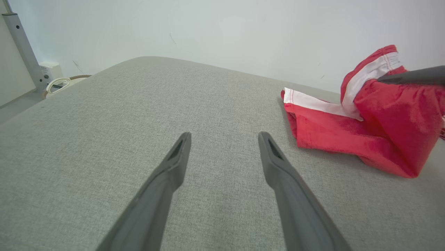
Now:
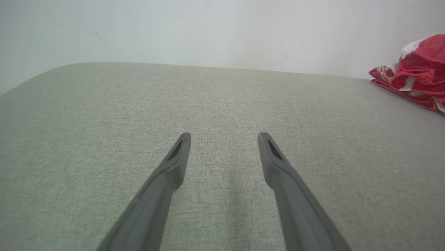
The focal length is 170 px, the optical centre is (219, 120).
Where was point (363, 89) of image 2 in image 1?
hidden
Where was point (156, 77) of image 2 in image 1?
[203, 77]
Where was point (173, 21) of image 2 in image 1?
[218, 36]
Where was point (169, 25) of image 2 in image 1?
[214, 38]
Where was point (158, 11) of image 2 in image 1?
[208, 26]
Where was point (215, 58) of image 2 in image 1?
[246, 70]
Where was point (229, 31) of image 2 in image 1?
[263, 50]
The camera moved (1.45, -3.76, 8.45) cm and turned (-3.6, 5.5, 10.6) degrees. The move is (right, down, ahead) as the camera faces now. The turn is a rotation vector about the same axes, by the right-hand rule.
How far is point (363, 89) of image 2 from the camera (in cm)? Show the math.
Match in image 1: hidden, so can't triangulate
Depth by eye ~ 32.8 cm
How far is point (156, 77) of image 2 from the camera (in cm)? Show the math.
Match in image 1: (203, 77)
Lens distortion: small
With the camera's turn undone = (203, 77) rotated by (3.6, -5.5, -10.6) degrees = (177, 70)
Shift in x = 177 - 156 = 21 px
Pixels from centre = 177 - 219 = -42 px
Depth = (focal length * move right - pixels from centre * move ahead) / shift = (170 * 1.45 - (-42) * 8.45) / 21 = (246.5 - (-354.9)) / 21 = 601.4 / 21 = 28.6 cm
